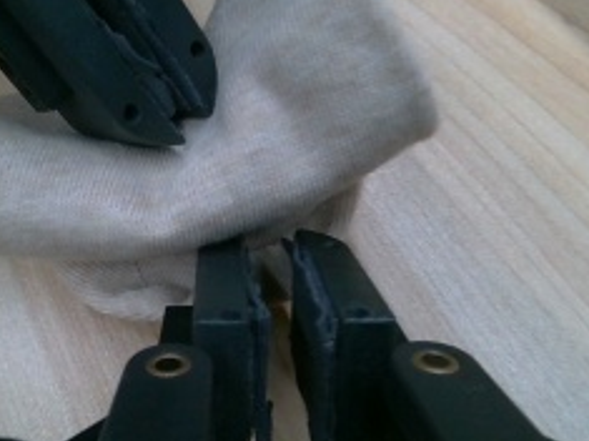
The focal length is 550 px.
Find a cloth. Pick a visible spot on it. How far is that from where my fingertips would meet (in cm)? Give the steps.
Where the fingertips would meet: at (265, 269), depth ≈ 11.2 cm
Cloth: at (99, 206), depth ≈ 8.1 cm
Ahead = object depth - fingertip depth = 8.1 - 11.2 = -3.1 cm
Right of the fingertips ≈ -2.7 cm
Down from the fingertips ≈ -1.1 cm
Total distance = sqrt(ahead^2 + right^2 + down^2) = sqrt((-3.1)^2 + (-2.7)^2 + (-1.1)^2) = 4.3 cm
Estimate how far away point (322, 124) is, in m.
0.077
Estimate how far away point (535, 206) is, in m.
0.120
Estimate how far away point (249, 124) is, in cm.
8.1
